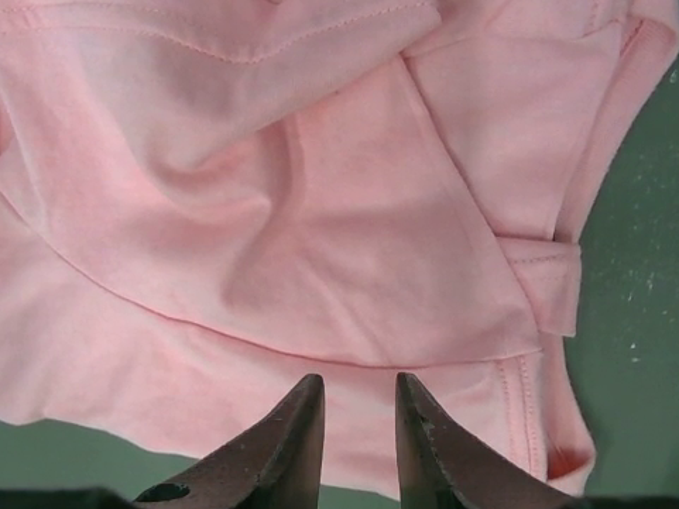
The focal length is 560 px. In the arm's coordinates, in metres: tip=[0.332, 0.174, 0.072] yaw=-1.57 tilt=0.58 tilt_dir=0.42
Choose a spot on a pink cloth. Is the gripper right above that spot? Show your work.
Pink cloth: pixel (211, 185)
Spot straight below the gripper: (391, 329)
Error right in the image ≈ -0.057 m
Error up in the image ≈ 0.047 m
Image right, in the arm's axes = (cos(yaw), sin(yaw)) = (cos(-1.57), sin(-1.57)) = (0.001, -1.000)
Image up, in the arm's axes = (-sin(yaw), cos(yaw)) = (1.000, 0.001)
Move = error right * image right + error up * image up = -0.057 * (0.001, -1.000) + 0.047 * (1.000, 0.001) = (0.047, 0.057) m
Target = tip + move = (0.332, 0.174) + (0.047, 0.057) = (0.379, 0.231) m
Length of the move = sqrt(0.047^2 + 0.057^2) = 0.074 m
Lined up (within 0.02 m)? 0.074 >= 0.02, so no
